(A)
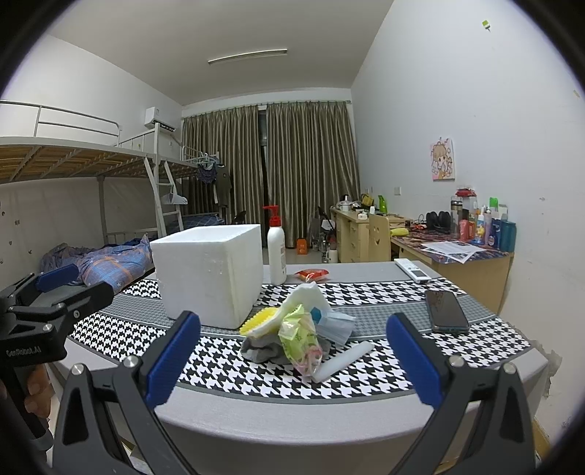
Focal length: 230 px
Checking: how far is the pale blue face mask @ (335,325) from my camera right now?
304 mm
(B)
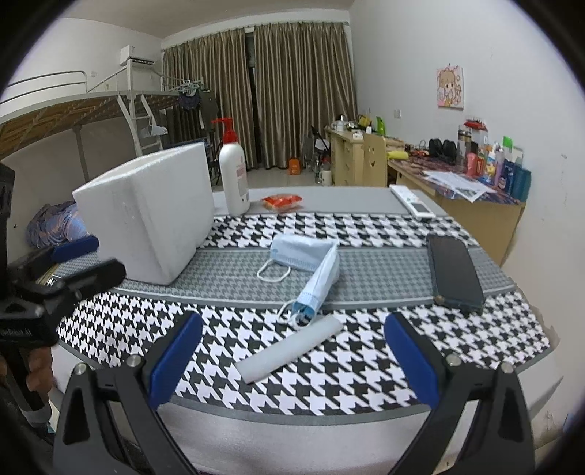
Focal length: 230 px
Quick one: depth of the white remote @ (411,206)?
416 mm
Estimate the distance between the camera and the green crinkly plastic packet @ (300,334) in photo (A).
239 mm
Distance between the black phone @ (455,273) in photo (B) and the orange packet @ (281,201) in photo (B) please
332 mm
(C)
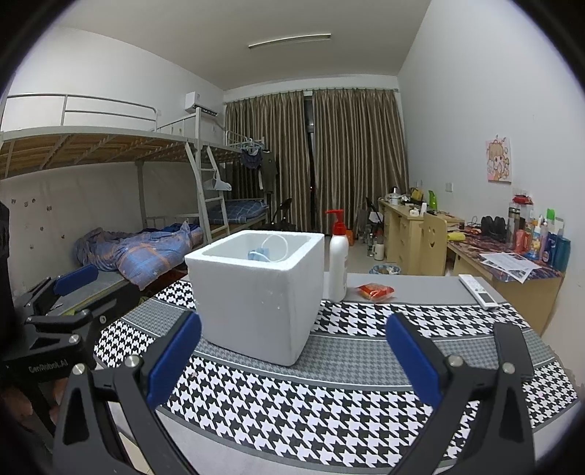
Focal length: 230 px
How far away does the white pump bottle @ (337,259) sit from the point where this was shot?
450 mm
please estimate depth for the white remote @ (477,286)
430 mm
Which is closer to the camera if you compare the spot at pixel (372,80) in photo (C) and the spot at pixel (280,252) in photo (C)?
the spot at pixel (280,252) in photo (C)
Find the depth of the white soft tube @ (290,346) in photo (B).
189 mm
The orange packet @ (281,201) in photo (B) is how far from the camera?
434 mm
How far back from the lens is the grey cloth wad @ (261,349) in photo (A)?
290 mm
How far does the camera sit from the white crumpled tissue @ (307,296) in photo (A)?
264 mm
